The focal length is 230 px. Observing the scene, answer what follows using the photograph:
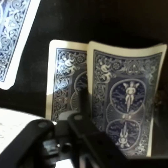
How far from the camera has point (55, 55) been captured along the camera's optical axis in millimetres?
156

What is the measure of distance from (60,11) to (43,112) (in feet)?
0.246

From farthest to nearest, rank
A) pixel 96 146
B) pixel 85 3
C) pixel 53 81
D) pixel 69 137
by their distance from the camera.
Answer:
pixel 53 81 > pixel 85 3 > pixel 69 137 > pixel 96 146

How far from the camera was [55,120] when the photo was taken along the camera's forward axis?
0.178 meters

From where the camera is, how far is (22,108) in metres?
0.174

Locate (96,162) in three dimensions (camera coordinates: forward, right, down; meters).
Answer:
(0.086, 0.004, 0.029)

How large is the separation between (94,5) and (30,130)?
8.3cm

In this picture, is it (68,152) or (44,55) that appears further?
(44,55)

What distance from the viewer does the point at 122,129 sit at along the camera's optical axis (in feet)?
0.545

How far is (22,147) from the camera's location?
0.328 feet

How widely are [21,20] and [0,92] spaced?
5.8 centimetres

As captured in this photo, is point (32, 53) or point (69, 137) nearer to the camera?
point (69, 137)

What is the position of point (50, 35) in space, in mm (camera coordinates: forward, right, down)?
(150, -22, -32)

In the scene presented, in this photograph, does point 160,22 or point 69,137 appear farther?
point 160,22

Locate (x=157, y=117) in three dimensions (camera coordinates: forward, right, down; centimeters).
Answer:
(16.3, 5.1, 2.4)

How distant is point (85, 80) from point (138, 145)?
0.062 m

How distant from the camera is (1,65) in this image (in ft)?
0.504

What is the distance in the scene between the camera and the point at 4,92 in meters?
0.169

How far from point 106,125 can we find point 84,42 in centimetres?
6.0

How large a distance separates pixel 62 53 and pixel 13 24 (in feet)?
0.118

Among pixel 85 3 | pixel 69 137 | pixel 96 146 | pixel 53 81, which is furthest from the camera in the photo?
pixel 53 81

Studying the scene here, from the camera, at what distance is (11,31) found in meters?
0.145

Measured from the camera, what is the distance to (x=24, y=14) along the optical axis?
14.0 centimetres
